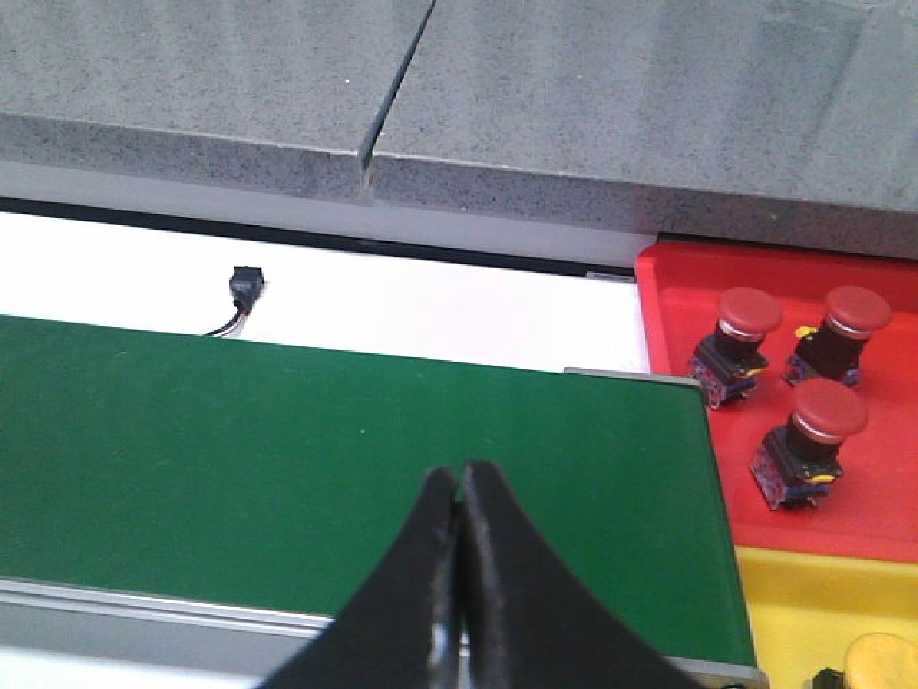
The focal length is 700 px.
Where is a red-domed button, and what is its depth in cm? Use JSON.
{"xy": [750, 312], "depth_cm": 42.3}
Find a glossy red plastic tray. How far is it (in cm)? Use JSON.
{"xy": [868, 517], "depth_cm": 40.8}
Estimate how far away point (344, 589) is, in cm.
29.7
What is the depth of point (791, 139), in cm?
54.5
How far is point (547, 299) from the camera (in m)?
0.54
